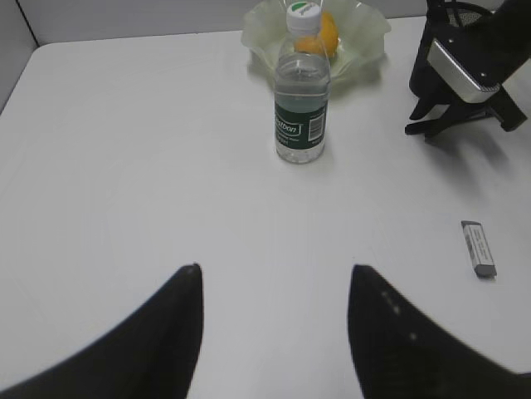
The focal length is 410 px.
| est. length of the eraser | 6 cm |
